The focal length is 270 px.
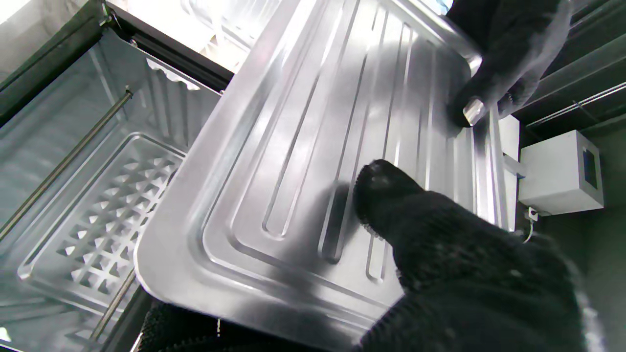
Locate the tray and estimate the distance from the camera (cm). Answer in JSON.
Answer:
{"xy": [313, 161], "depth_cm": 10.8}

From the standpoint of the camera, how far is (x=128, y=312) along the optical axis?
0.17 meters

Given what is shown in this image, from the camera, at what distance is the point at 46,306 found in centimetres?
26.5

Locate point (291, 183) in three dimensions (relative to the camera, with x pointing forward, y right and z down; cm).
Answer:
(9.9, -0.6, 0.2)

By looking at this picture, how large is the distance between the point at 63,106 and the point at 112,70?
6.0cm

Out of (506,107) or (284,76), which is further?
(506,107)

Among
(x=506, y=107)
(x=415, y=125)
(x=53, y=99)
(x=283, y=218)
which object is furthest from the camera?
(x=53, y=99)

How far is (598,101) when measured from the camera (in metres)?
2.20

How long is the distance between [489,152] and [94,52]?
14.04 inches

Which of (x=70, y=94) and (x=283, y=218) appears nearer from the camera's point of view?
(x=283, y=218)

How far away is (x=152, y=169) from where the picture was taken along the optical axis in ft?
1.25

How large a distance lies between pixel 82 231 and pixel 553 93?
336.4 cm

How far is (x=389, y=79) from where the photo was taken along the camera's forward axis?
0.15 meters

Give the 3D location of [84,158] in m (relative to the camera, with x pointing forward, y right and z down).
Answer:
(0.334, -0.280, -0.027)

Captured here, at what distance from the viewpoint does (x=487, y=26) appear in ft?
0.68

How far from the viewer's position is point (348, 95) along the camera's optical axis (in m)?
0.13

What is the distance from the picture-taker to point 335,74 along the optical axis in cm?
13.2

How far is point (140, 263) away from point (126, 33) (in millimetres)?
266
